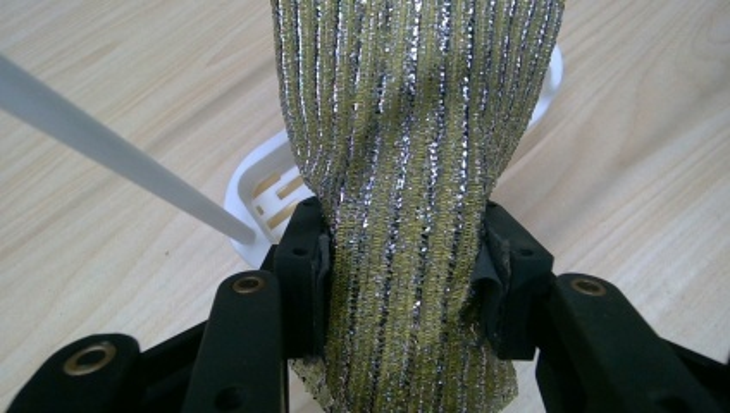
How far is the glittery gold-and-silver striped cloth at (x=405, y=162) from me, looking through this camera?
It's about 7.7 centimetres away.

Say the depth of the point at (x=334, y=348).
Looks like 8.3 centimetres.

depth from camera for the point at (x=395, y=190)
Around 7.8 centimetres.

